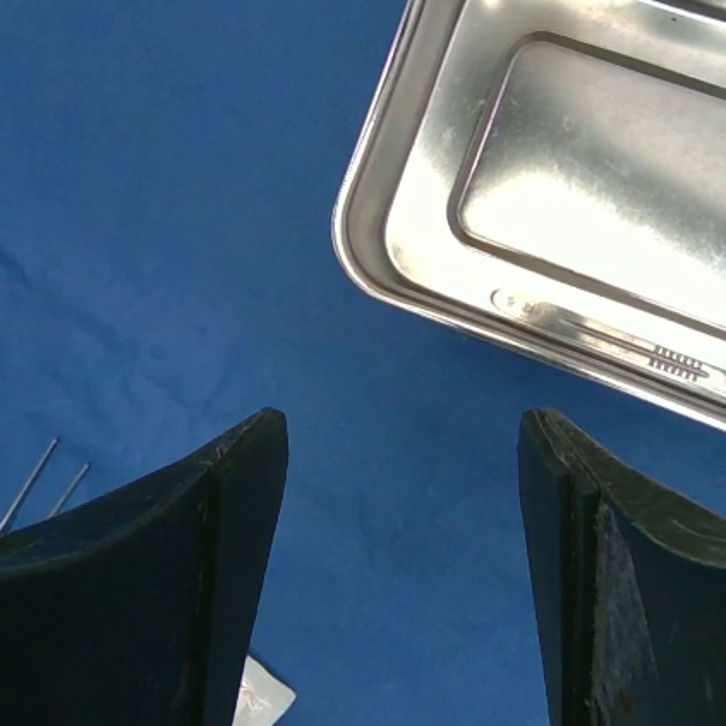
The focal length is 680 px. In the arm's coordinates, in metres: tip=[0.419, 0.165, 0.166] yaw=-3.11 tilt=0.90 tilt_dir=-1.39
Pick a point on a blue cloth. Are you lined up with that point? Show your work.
Blue cloth: pixel (124, 107)
Spot straight below the gripper: (470, 385)
Offset right in the picture ~ -0.159 m
Offset up in the picture ~ 0.127 m
Picture right, in the arm's axes = (cos(yaw), sin(yaw)) = (cos(-3.11), sin(-3.11)) = (-1.000, -0.032)
Picture up, in the arm's axes = (-sin(yaw), cos(yaw)) = (0.032, -1.000)
Move = offset right * picture right + offset up * picture up = -0.159 * (-1.000, -0.032) + 0.127 * (0.032, -1.000) = (0.163, -0.122) m
Goal = tip + move = (0.419, 0.165) + (0.163, -0.122) = (0.582, 0.043) m
Distance to move = sqrt(0.163**2 + (-0.122)**2) = 0.204 m
Lined up (within 0.02 m)? 0.204 >= 0.02, so no
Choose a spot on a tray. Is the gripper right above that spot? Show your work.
Tray: pixel (670, 162)
Spot straight below the gripper: (470, 385)
Offset right in the picture ~ 0.082 m
Offset up in the picture ~ 0.091 m
Picture right, in the arm's axes = (cos(yaw), sin(yaw)) = (cos(-3.11), sin(-3.11)) = (-1.000, -0.032)
Picture up, in the arm's axes = (-sin(yaw), cos(yaw)) = (0.032, -1.000)
Move = offset right * picture right + offset up * picture up = 0.082 * (-1.000, -0.032) + 0.091 * (0.032, -1.000) = (-0.079, -0.094) m
Goal = tip + move = (0.419, 0.165) + (-0.079, -0.094) = (0.340, 0.071) m
Distance to move = sqrt((-0.079)**2 + (-0.094)**2) = 0.123 m
Lined up (within 0.02 m)? 0.123 >= 0.02, so no
